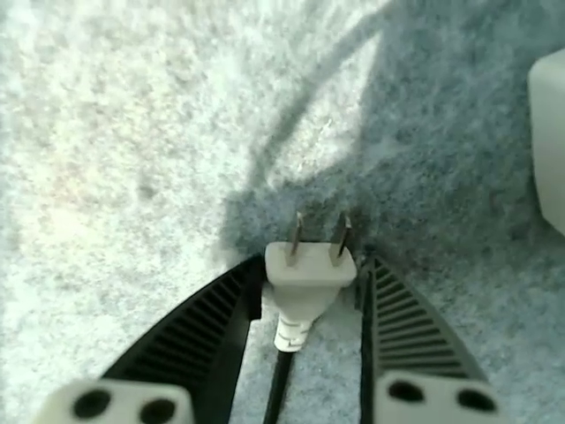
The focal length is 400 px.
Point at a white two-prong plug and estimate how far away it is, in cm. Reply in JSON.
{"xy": [306, 273], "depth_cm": 10.7}
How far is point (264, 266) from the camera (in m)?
0.115
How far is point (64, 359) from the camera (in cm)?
12.4
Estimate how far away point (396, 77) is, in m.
0.090
